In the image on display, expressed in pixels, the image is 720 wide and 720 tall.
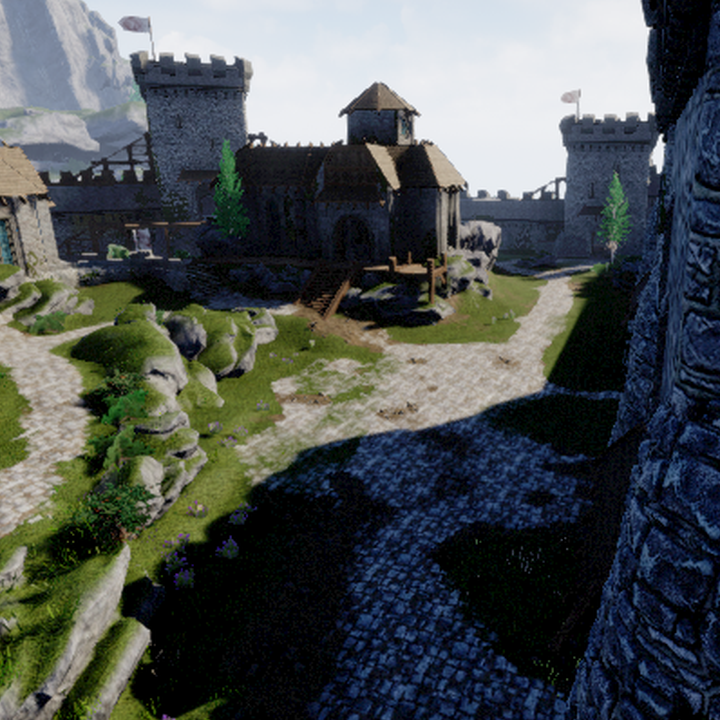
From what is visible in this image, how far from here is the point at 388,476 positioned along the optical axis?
23.4m

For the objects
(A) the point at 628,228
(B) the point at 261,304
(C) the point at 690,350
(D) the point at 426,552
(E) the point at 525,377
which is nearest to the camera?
(C) the point at 690,350

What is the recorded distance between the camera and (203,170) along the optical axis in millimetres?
67161

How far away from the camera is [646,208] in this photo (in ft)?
224

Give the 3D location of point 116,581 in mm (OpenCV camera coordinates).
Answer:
(-5806, 5373, 15652)

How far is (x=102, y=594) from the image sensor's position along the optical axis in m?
15.0

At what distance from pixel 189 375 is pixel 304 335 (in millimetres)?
9281

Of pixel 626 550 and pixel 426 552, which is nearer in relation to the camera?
pixel 626 550

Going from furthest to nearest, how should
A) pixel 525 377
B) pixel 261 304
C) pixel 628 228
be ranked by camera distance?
pixel 628 228
pixel 261 304
pixel 525 377

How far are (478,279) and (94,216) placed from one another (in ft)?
146

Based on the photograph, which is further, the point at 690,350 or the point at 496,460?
the point at 496,460

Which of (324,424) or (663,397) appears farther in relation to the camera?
(324,424)

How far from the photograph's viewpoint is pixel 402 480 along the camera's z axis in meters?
23.1

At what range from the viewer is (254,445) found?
2630 cm

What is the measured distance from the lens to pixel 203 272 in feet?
158

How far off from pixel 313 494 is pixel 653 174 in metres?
64.2

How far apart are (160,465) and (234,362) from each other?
13472mm

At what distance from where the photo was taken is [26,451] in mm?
22349

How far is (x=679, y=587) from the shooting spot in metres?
5.16

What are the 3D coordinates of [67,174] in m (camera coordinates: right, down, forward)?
(-30.44, -20.00, 65.97)

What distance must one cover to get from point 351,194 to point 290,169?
8.89m

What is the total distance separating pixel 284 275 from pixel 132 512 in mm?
30217

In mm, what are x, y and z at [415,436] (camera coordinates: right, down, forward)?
(2617, 3392, 26199)
